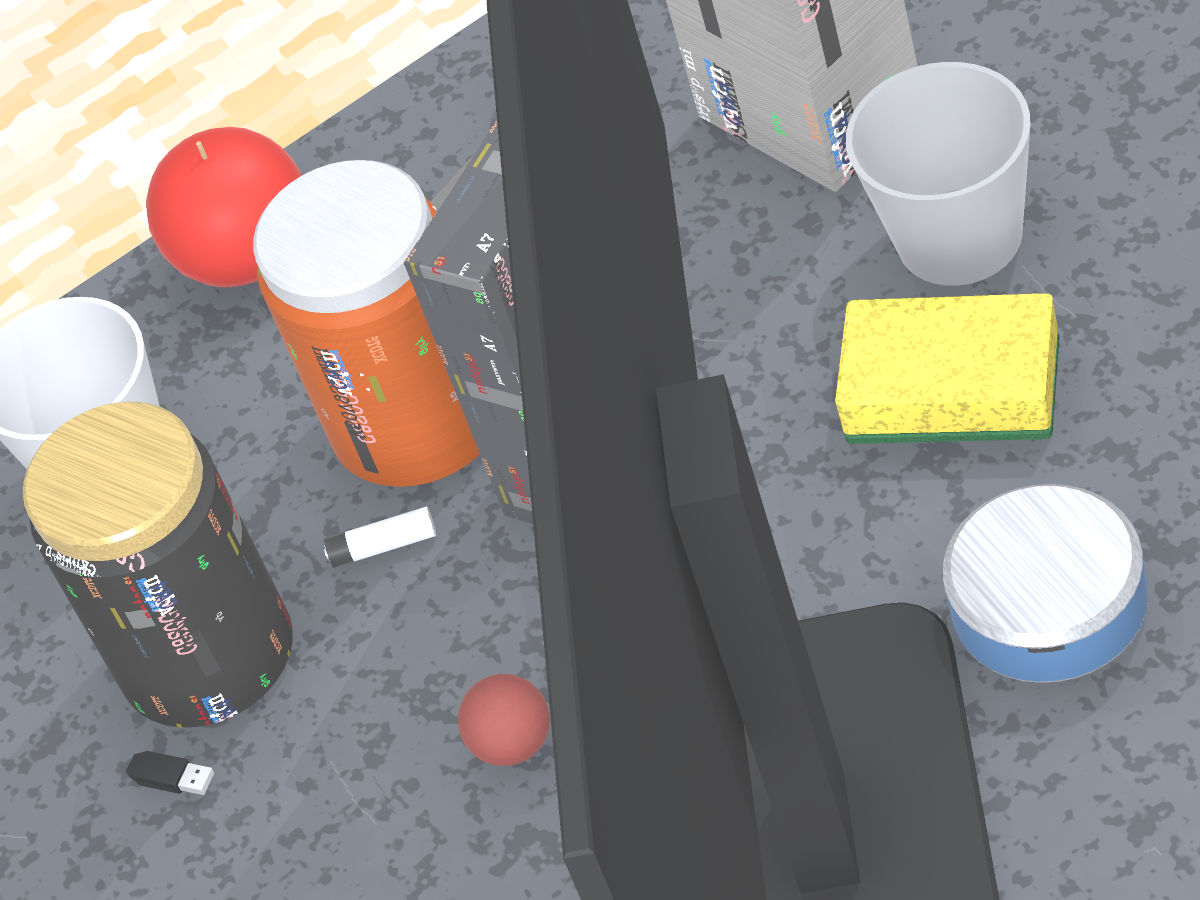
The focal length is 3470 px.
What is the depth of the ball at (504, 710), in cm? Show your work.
Physical size ~ 3.9 cm
Edges: (504, 674), (504, 765)
Apparent size = 765 - 674 = 91 px
Distance from the camera = focal length * physical size / apparent size = 3470 * 3.9 / 91 = 148.7 cm
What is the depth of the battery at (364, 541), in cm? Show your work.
Physical size ~ 5.1 cm
Edges: (325, 554), (432, 520)
Apparent size = sqrt((432 - 325)**2 + (554 - 520)**2) = 112 px
Distance from the camera = focal length * physical size / apparent size = 3470 * 5.1 / 112 = 158.0 cm
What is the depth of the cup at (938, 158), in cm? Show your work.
Physical size ~ 10.2 cm
Edges: (938, 63), (938, 283)
Apparent size = 283 - 63 = 220 px
Distance from the camera = focal length * physical size / apparent size = 3470 * 10.2 / 220 = 160.9 cm
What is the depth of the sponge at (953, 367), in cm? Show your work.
Physical size ~ 9.7 cm
Edges: (839, 371), (1056, 365)
Apparent size = sqrt((1056 - 839)**2 + (371 - 365)**2) = 217 px
Distance from the camera = focal length * physical size / apparent size = 3470 * 9.7 / 217 = 155.1 cm
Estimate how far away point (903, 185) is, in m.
1.637
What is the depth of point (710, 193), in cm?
168.9
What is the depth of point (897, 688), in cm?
147.8
